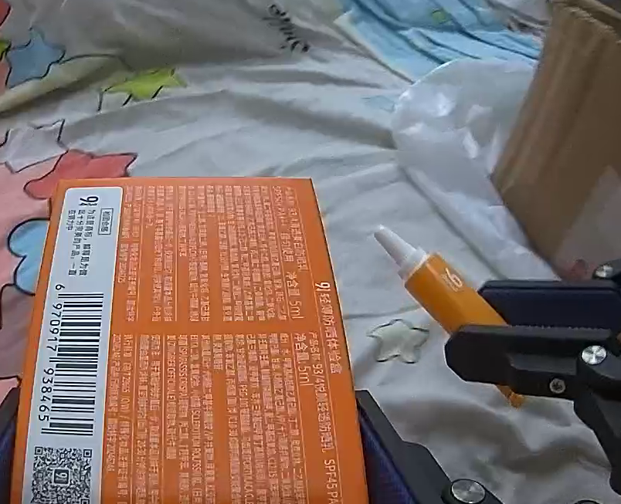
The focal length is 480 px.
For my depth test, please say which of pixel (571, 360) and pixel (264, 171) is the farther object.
pixel (264, 171)
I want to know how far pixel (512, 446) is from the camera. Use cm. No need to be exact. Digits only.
22
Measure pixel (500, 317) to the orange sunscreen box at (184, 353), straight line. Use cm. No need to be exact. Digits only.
10
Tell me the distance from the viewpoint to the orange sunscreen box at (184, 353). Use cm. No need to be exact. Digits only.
10
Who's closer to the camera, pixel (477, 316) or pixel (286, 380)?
pixel (286, 380)
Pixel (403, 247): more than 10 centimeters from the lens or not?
Yep.
